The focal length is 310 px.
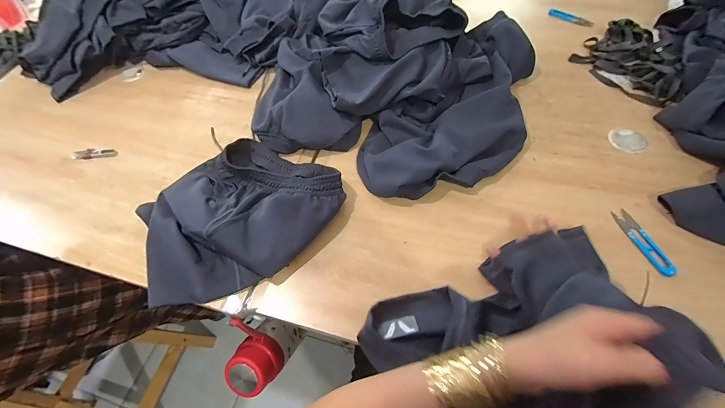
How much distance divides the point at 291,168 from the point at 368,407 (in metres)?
0.44

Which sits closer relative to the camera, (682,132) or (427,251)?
(427,251)

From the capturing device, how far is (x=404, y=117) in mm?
662

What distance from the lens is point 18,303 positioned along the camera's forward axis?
556mm

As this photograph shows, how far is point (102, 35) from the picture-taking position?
2.612ft

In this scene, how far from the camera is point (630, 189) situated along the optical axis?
21.92 inches

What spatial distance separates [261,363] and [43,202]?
55.5cm

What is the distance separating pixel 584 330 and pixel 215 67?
919 millimetres

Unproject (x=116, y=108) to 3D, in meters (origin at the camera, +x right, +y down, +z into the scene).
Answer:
(-0.607, -0.237, 0.770)

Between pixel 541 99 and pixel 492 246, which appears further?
pixel 541 99

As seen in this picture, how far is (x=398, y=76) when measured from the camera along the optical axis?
2.114 feet

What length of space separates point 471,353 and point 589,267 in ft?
0.89

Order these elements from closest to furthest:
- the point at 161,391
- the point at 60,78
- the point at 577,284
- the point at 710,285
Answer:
the point at 577,284 < the point at 710,285 < the point at 60,78 < the point at 161,391

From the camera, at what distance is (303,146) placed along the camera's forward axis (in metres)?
0.63

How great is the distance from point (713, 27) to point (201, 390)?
179.5cm

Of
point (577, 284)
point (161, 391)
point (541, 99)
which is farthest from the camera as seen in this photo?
point (161, 391)

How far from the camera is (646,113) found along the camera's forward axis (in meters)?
0.65

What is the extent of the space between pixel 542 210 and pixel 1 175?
1122 mm

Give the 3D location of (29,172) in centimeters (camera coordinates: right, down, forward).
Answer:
(-73.0, -6.8, 68.5)

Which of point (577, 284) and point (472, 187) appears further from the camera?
point (472, 187)

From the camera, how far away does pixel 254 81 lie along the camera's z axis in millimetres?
798

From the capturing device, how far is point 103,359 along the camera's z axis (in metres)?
1.21

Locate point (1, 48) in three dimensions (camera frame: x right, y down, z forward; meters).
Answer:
(-1.052, -0.454, 0.909)
